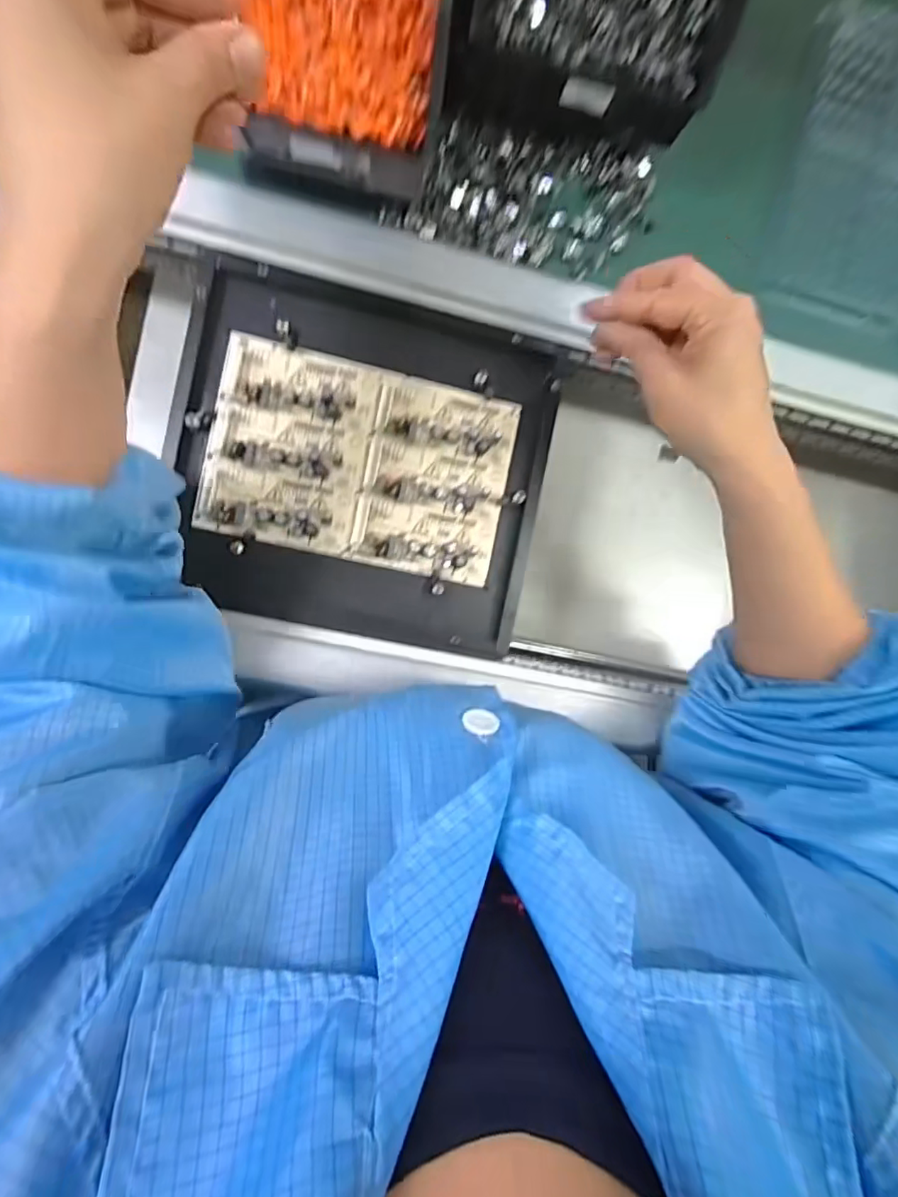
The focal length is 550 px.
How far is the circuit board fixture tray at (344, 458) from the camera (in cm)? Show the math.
Endpoints: (181, 422), (540, 496)
True size ~ 26.5 cm
Size in the image = sqrt((540 - 181)**2 + (496 - 422)**2) = 367 px
Distance from the camera = focal length * true size / size in the image = 550 * 26.5 / 367 = 39.7 cm
